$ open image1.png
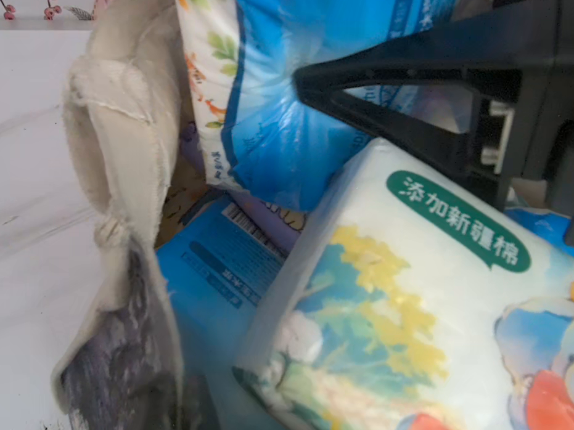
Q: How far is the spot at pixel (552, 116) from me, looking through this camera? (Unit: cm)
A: 11.8
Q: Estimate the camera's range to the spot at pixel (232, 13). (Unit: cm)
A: 12.8
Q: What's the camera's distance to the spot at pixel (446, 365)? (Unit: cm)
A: 12.3
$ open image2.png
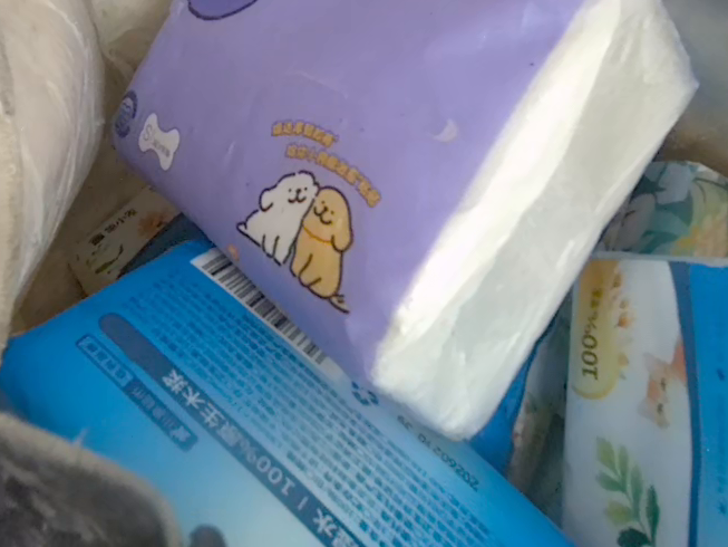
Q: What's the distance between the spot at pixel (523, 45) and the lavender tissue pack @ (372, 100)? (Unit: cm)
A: 3.3
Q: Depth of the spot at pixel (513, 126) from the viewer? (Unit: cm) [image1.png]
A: 12.6
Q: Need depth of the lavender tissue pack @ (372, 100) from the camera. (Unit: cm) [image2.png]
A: 17.5
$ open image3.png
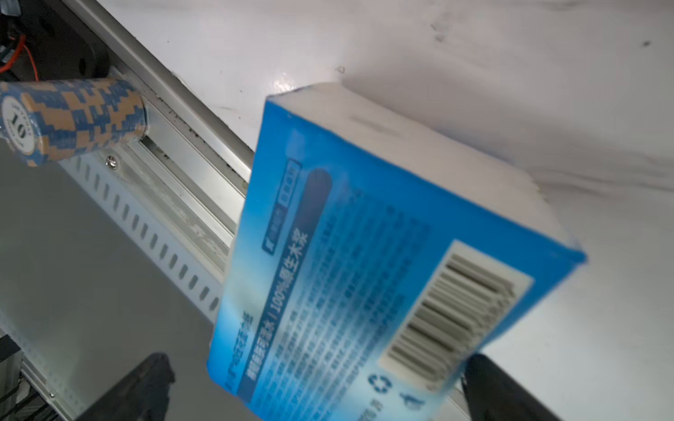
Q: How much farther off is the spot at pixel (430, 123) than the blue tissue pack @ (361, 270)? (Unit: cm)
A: 4.4
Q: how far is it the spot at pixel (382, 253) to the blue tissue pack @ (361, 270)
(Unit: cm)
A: 0.9
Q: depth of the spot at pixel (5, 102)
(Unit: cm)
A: 13.9
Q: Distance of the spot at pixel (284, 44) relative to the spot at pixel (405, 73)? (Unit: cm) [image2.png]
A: 3.5
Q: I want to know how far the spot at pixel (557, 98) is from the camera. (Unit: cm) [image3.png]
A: 12.0
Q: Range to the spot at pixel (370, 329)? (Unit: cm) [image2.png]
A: 16.6
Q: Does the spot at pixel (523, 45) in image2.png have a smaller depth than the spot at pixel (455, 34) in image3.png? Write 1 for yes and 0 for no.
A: 0
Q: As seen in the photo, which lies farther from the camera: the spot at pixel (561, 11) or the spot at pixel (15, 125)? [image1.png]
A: spot at pixel (15, 125)
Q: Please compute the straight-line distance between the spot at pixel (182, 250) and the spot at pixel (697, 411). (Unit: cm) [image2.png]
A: 12.7
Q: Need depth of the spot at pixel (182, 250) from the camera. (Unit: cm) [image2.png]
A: 19.5
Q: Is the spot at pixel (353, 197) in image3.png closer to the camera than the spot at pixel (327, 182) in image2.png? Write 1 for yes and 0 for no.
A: 1
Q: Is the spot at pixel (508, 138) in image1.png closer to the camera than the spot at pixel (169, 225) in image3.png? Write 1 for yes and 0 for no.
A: 1
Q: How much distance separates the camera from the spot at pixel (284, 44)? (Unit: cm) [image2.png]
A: 19.0
